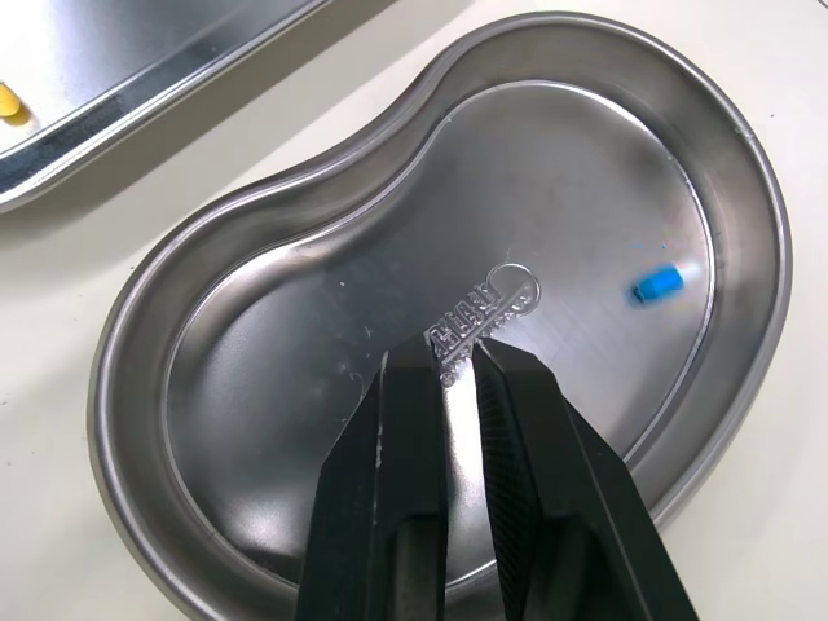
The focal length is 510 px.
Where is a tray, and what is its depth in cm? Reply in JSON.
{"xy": [562, 158], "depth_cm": 14.8}
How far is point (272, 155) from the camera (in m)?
0.14
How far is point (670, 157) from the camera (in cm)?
15.1
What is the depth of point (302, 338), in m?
0.13
